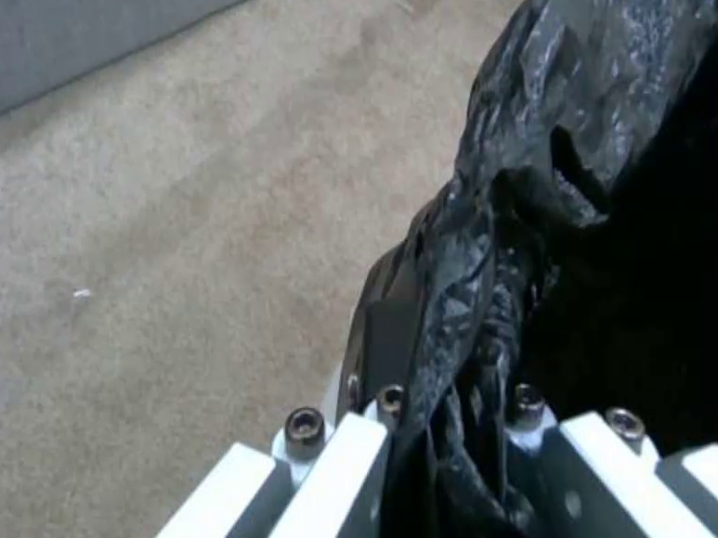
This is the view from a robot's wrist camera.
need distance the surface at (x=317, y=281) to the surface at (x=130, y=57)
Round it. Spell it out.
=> Twelve inches.
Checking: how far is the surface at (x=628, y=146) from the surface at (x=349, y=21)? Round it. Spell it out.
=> Twenty-five inches.
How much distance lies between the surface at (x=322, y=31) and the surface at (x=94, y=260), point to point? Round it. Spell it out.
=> Sixteen inches.
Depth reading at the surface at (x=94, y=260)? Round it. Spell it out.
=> Sixteen inches.
